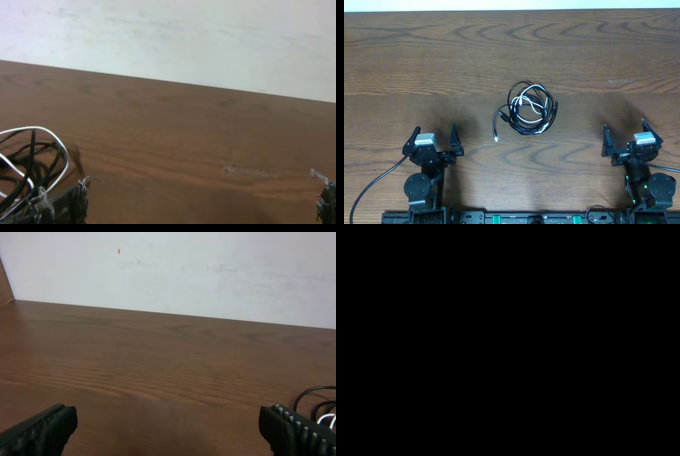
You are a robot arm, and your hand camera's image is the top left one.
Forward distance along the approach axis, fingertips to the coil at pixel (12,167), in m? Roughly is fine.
Around 0.19m forward.
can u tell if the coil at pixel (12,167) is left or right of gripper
The coil at pixel (12,167)? left.
